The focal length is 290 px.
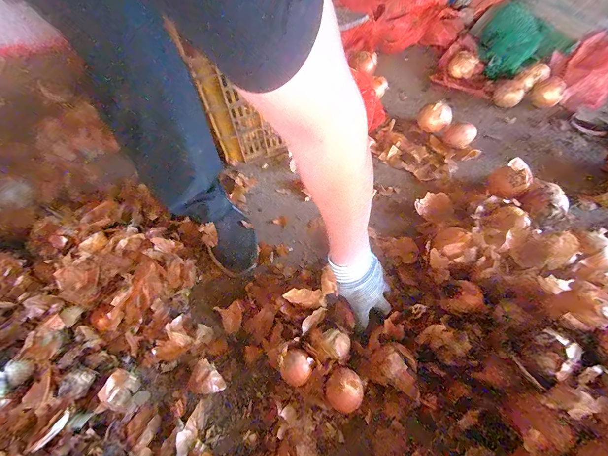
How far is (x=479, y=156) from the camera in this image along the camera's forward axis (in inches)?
29.70

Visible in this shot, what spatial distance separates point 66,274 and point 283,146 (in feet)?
1.856

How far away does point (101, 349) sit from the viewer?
0.518 metres

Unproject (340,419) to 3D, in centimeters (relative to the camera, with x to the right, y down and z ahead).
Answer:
(5.7, 29.9, 44.6)

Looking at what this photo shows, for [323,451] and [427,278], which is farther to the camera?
[427,278]

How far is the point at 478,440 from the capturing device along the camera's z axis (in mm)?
402

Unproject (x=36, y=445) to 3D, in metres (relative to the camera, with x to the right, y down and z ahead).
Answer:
(-0.379, 0.308, 0.404)

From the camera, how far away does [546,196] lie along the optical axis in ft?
1.875

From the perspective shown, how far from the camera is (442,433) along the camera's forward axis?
16.58 inches

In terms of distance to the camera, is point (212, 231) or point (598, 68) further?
point (598, 68)

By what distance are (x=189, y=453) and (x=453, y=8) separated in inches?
57.97

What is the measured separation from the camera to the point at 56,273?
55.9 centimetres

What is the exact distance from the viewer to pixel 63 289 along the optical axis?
22.03 inches

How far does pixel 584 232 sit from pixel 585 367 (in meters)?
0.283

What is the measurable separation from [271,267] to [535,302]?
1.500 feet

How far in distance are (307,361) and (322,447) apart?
120 mm

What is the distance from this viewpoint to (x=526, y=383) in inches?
15.19

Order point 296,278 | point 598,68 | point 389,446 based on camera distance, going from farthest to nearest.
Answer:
1. point 598,68
2. point 296,278
3. point 389,446

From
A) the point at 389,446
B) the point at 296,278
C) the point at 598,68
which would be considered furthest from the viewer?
the point at 598,68

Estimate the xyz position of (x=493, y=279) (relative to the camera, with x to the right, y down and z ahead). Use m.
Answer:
(0.325, 0.088, 0.489)

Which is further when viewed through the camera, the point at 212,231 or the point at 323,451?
the point at 212,231

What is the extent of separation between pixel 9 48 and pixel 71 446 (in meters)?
1.610

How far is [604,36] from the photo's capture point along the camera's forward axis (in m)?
0.856
